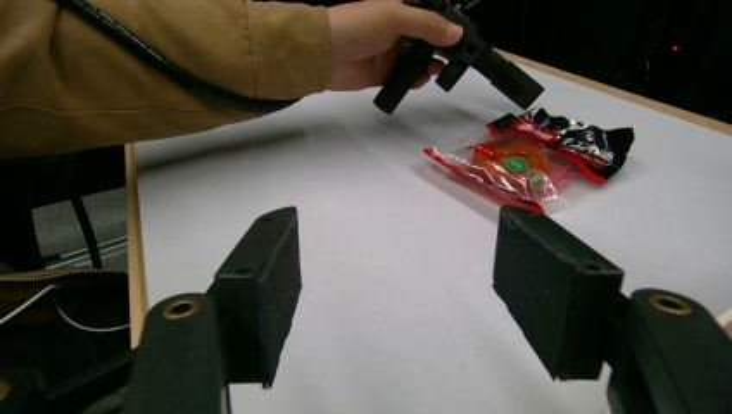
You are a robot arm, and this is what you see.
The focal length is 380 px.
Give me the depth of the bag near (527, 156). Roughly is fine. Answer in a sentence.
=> It's roughly 0.30 m from the lens.
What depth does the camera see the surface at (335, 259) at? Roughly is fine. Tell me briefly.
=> 0.25 m.
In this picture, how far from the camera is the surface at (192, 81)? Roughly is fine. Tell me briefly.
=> Estimated at 0.29 m.
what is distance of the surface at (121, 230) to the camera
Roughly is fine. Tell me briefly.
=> About 1.33 m.
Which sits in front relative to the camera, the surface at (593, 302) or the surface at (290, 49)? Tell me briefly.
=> Going with the surface at (593, 302).
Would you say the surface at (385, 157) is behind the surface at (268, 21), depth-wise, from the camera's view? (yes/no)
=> yes
